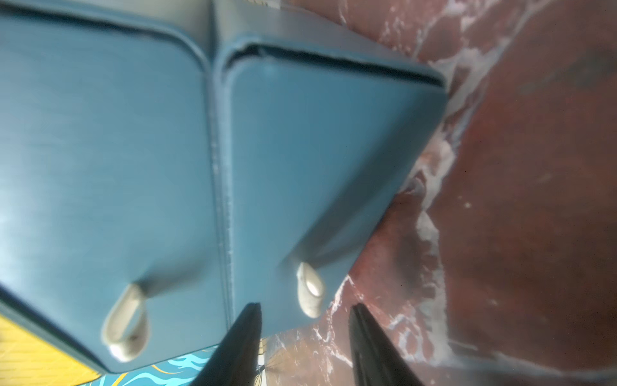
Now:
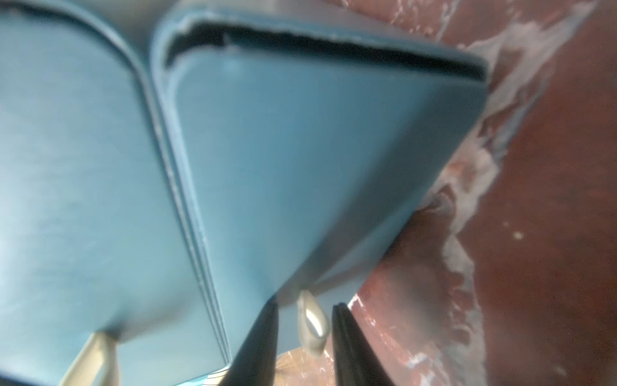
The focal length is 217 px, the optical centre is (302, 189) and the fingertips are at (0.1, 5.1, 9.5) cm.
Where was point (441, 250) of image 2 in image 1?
[415, 224]
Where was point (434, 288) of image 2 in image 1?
[410, 256]
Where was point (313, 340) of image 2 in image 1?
[310, 299]
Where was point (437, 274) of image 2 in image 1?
[412, 244]
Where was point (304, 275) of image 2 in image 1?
[304, 249]
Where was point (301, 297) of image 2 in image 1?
[301, 268]
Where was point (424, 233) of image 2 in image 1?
[403, 212]
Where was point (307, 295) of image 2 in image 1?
[307, 267]
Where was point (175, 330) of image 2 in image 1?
[193, 291]
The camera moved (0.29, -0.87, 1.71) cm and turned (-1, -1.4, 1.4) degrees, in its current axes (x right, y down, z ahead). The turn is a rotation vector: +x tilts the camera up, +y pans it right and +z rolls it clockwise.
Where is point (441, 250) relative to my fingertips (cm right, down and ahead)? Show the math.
Same point in image 1: (415, 224)
Lens distortion: small
With the camera's turn undone = (415, 224) rotated by (1, 1.4, -1.4) degrees = (422, 218)
Parallax in y = 218 − 250 = -32 px
Pixels from centre = 218 − 189 = 29 px
Depth = (focal length × move down − pixels from centre × move ahead) ÷ parallax = (217 × (-0.87) − 29 × 1.71) ÷ (-32) = (-188.79 − 49.59) ÷ (-32) = -238.38 ÷ (-32) = 7.4 cm
Right of the camera = (x − centre x) × depth ÷ focal length = (441 − 302) × 7.4 ÷ 217 = 4.7 cm
Down from the camera = (y − centre y) × depth ÷ focal length = (250 − 189) × 7.4 ÷ 217 = 2.1 cm
Offset = (right, down, depth) − fingertips = (4.7, 2.1, 7.4) − (0.1, 5.1, 9.5) = (4.6, -3.0, -2.1) cm
If I closed now, would that point be between the fingertips? no
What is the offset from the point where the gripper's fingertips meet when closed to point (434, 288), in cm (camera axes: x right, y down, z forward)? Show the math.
Same point in image 1: (410, 256)
Lens distortion: small
With the camera's turn undone = (410, 256) rotated by (1, 1.4, -1.4) degrees = (418, 250)
Parallax in y = 250 − 288 = -38 px
Pixels from centre = 250 − 189 = 61 px
Depth = (focal length × move down − pixels from centre × move ahead) ÷ parallax = (217 × (-0.87) − 61 × 1.71) ÷ (-38) = (-188.79 − 104.31) ÷ (-38) = -293.1 ÷ (-38) = 7.7 cm
Right of the camera ≈ 4.7 cm
Down from the camera ≈ 3.3 cm
Offset = (right, down, depth) − fingertips = (4.7, 3.3, 7.7) − (0.1, 5.1, 9.5) = (4.6, -1.8, -1.8) cm
If I closed now, would that point be between the fingertips? no
